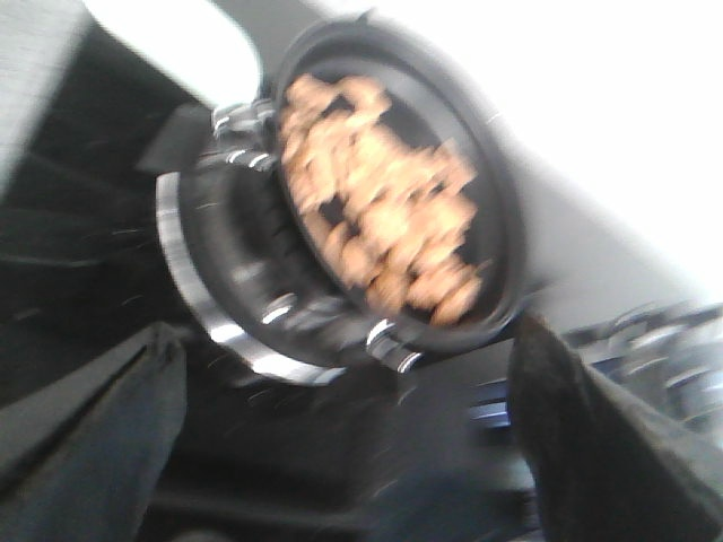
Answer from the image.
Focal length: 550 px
* **range to the spot at pixel [551, 491]:** 96 mm
* **real distance the spot at pixel [551, 491] to the spot at pixel [582, 127]:** 586 mm
* **point-to-point distance the spot at pixel [242, 376]–the spot at pixel [556, 149]:** 465 mm
* **the spot at pixel [150, 285] z-depth:** 254 mm
* **viewer distance to the spot at pixel [556, 149]:** 609 mm
* **the spot at pixel [394, 61] distance from lens:** 300 mm
* **range to the spot at pixel [560, 355]:** 94 mm
* **the spot at pixel [582, 127] observed depth:** 615 mm
